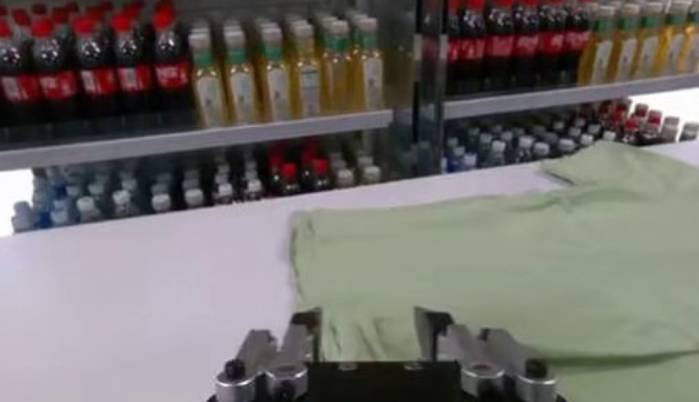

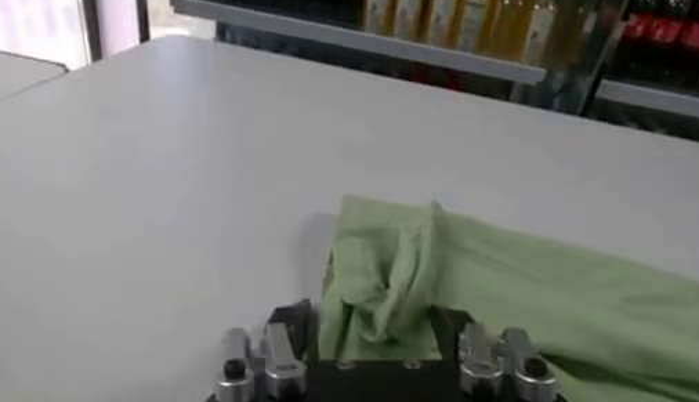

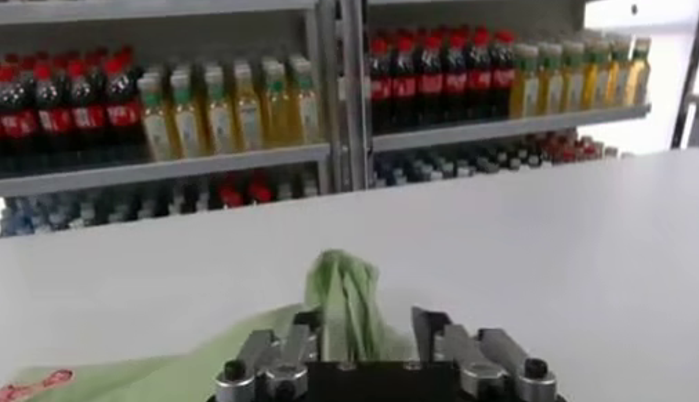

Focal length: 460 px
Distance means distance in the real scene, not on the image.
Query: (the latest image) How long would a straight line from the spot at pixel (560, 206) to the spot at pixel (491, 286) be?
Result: About 22.0cm
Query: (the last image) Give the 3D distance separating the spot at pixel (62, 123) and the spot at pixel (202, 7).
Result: About 40.1cm
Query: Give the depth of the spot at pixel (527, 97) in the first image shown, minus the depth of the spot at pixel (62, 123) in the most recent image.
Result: 15.1cm
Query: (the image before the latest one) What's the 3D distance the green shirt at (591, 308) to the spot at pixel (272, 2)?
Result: About 101.5cm
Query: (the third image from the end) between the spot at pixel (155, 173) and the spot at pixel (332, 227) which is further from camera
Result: The spot at pixel (155, 173)
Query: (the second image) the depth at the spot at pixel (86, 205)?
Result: About 29.6cm
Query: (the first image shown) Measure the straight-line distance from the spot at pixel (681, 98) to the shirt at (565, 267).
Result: About 207.8cm
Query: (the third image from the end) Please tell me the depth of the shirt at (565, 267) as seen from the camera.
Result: About 39.2cm
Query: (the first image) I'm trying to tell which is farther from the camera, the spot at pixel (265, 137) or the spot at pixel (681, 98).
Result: The spot at pixel (681, 98)
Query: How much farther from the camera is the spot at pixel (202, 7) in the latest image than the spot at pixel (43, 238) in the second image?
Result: 72.4cm
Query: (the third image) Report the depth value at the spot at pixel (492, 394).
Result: About 16.1cm
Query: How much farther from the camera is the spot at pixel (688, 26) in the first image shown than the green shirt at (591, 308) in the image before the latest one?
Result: 96.4cm
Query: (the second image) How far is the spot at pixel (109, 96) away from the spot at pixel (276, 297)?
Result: About 31.0cm
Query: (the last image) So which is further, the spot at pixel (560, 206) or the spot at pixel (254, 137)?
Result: The spot at pixel (254, 137)
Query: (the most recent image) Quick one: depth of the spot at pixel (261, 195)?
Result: About 116.9cm
